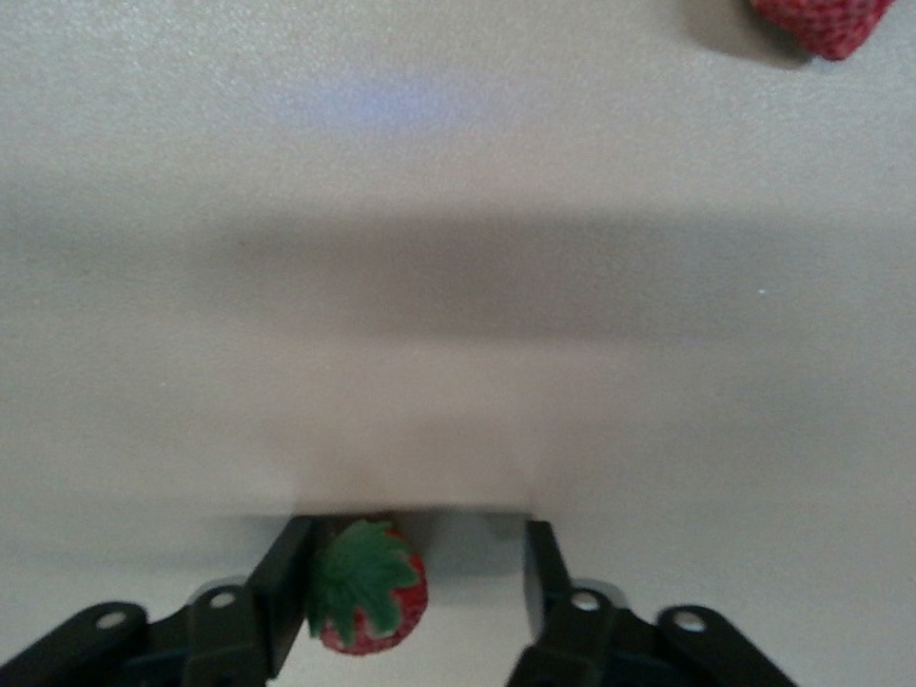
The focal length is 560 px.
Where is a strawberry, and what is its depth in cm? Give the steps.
Position in the image: (367, 594)
Opposite edges: (311, 587), (427, 587)
Span in pixels = 427 - 311 = 116 px
Physical span ~ 2.8 cm
Depth = focal length * physical span / span in pixels = 560 * 2.8 / 116 = 13.5 cm
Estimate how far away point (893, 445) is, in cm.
15.2
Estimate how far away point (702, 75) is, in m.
0.117
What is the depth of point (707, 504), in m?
0.155
